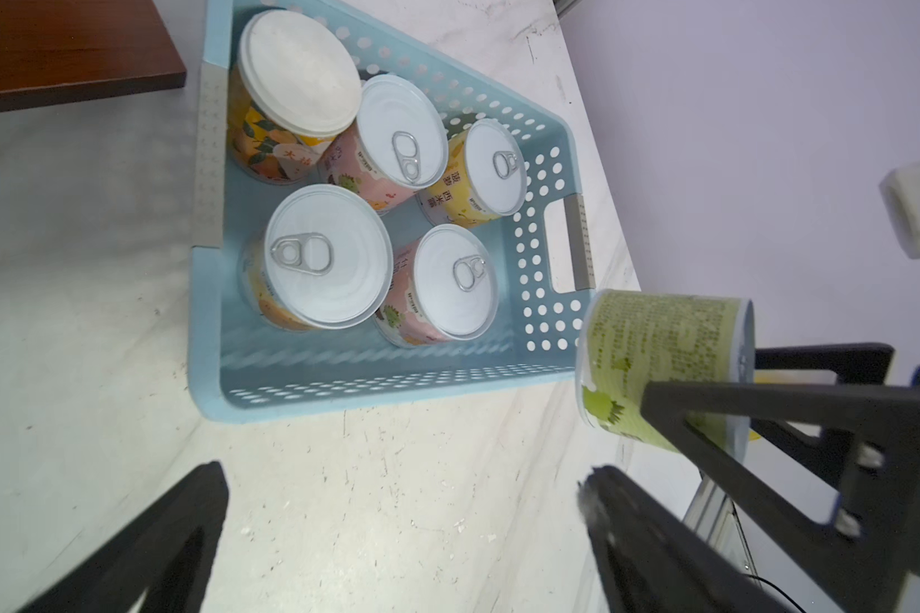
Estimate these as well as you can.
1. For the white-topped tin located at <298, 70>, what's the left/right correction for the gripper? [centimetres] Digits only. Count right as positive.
-5.9
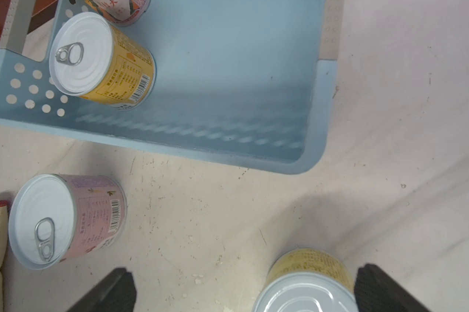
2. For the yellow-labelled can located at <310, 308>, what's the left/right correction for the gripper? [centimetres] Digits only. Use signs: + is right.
+4.1
